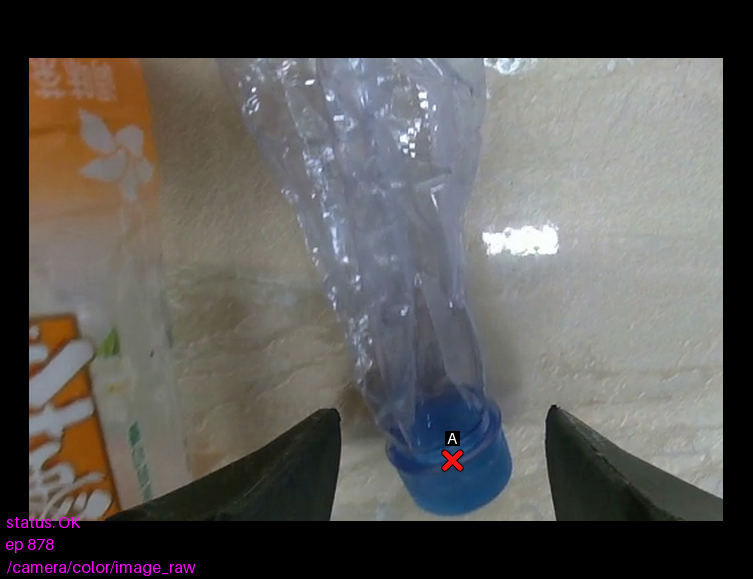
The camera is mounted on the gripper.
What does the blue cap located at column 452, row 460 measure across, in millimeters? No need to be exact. Around 31 mm, I'd say.
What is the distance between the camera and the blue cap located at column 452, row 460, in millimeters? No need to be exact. Its depth is about 139 mm.
